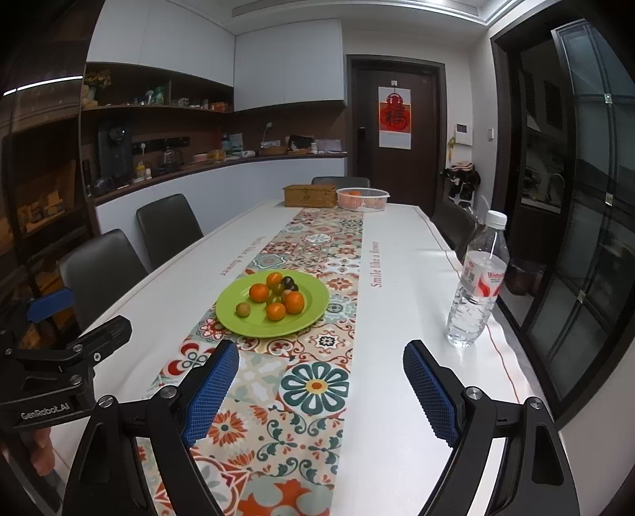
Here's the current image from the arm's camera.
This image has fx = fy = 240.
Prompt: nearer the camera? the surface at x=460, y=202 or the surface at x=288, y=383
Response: the surface at x=288, y=383

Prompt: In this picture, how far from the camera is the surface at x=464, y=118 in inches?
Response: 67.1in

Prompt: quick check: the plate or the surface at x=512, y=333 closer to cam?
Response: the plate

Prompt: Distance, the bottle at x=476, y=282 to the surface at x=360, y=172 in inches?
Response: 91.4in

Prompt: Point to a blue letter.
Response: I can't spot any blue letter.

